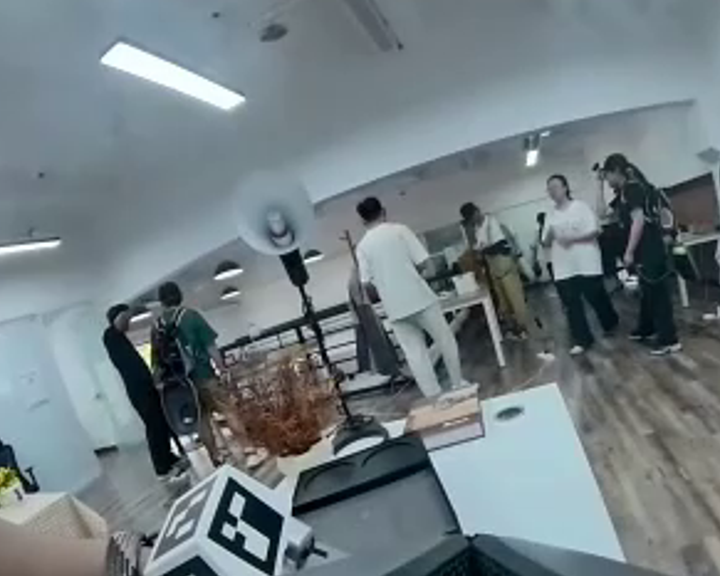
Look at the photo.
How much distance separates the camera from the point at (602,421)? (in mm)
1714 mm.
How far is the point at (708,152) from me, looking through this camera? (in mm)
2605 mm.
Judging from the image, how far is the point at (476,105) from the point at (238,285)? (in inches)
173.3 in.
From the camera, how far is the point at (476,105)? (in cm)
341.8 cm.
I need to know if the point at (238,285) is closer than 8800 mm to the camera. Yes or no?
Yes.
